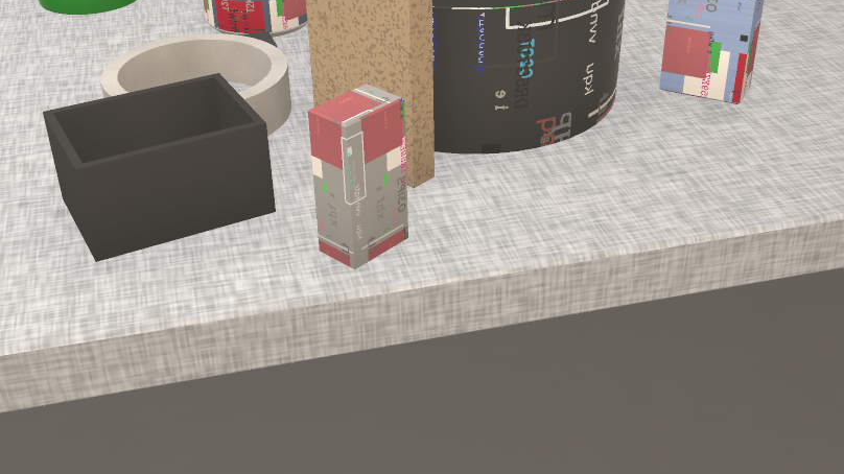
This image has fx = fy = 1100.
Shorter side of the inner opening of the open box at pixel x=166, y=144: 51 mm
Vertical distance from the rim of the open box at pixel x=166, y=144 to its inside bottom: 40 mm
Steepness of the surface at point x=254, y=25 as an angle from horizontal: 90°
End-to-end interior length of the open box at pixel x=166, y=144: 72 mm
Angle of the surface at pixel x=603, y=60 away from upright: 1°
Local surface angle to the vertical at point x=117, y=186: 0°
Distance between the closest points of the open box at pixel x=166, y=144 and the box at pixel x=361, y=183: 38 mm
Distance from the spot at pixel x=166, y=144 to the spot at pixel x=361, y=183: 83 mm
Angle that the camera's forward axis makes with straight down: 57°
